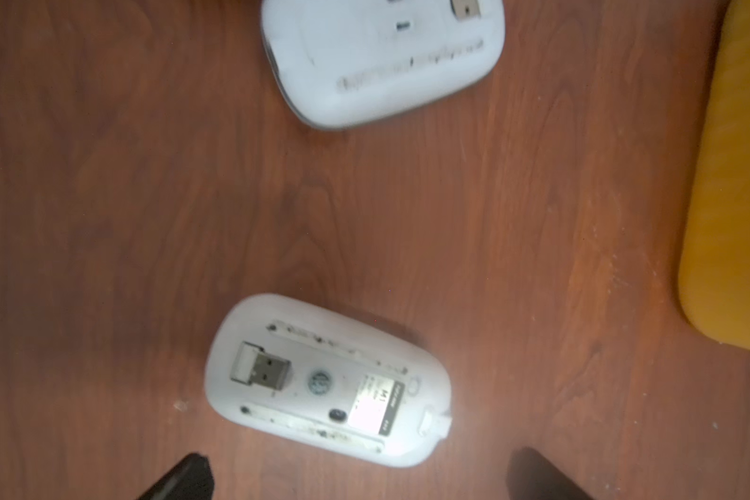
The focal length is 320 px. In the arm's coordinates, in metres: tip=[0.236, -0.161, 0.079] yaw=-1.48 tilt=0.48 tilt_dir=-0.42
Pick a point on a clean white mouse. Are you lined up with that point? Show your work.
Clean white mouse: at (309, 377)
Spot straight below the gripper: (340, 398)
Error right in the image ≈ -0.012 m
Error up in the image ≈ 0.009 m
Image right, in the arm's axes = (cos(yaw), sin(yaw)) = (cos(-1.48), sin(-1.48)) = (0.091, -0.996)
Image up, in the arm's axes = (-sin(yaw), cos(yaw)) = (0.996, 0.091)
Move = error right × image right + error up × image up = -0.012 × (0.091, -0.996) + 0.009 × (0.996, 0.091) = (0.008, 0.013) m
Target = tip + move = (0.236, -0.161) + (0.008, 0.013) = (0.244, -0.148) m
Length of the move = √(0.008² + 0.013²) = 0.015 m
Lined up (within 0.02 m)? 0.015 < 0.02, so yes
